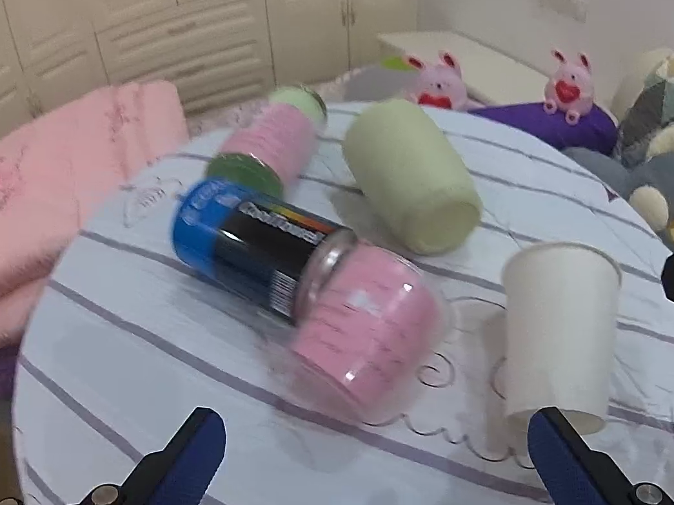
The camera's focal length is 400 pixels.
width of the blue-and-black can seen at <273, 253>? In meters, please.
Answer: About 0.061 meters
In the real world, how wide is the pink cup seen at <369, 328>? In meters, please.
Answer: About 0.059 meters
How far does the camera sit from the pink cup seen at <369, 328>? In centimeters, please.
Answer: About 17.5 centimeters
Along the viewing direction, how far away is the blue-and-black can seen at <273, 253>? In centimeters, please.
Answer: About 20.4 centimeters
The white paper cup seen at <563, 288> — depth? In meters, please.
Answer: About 0.179 meters
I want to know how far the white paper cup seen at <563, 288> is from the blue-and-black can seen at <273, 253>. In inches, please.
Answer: About 5.9 inches
